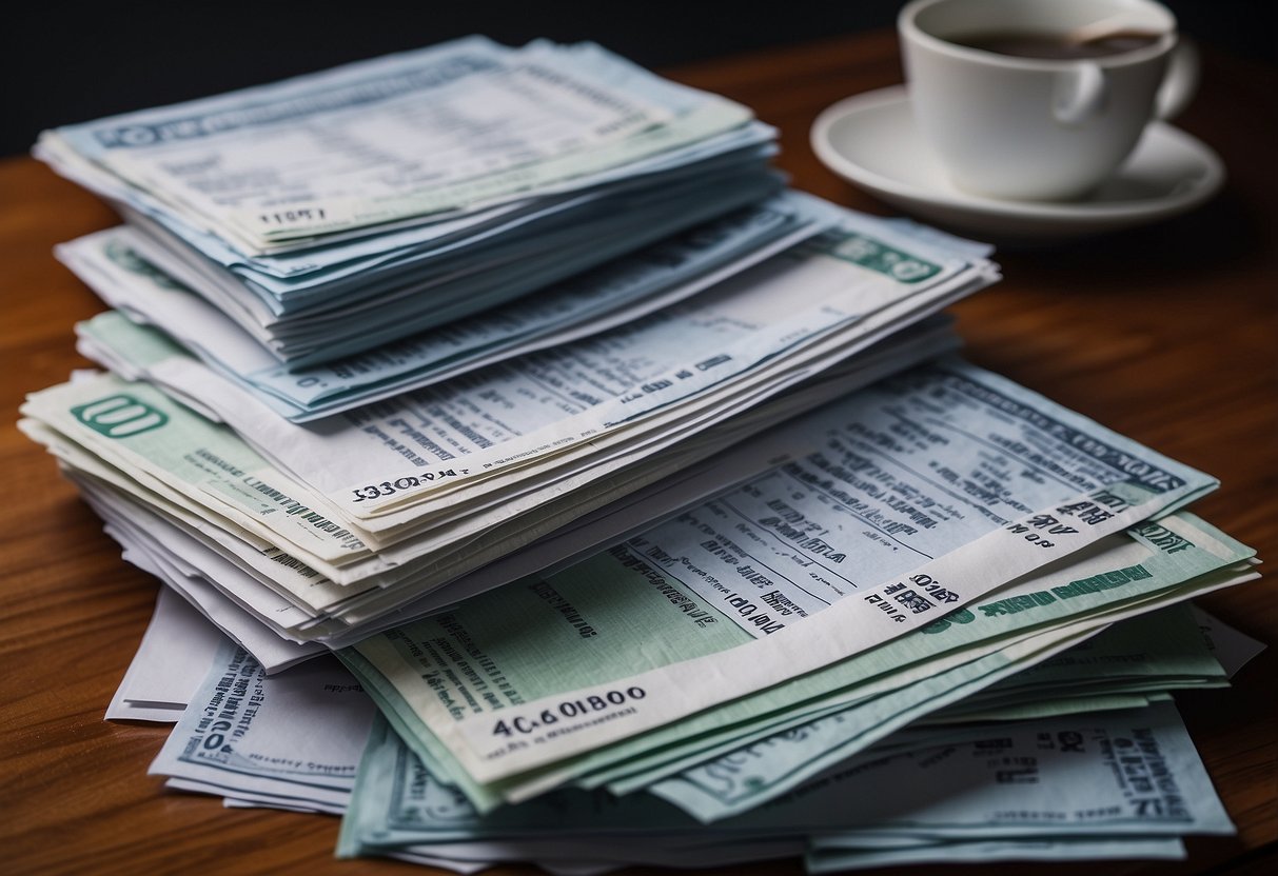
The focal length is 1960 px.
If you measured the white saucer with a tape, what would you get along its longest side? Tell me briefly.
About 13.9 centimetres.
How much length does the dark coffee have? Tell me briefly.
My estimate is 7.2 centimetres.
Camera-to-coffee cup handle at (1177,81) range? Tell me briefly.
Approximately 71.5 centimetres.
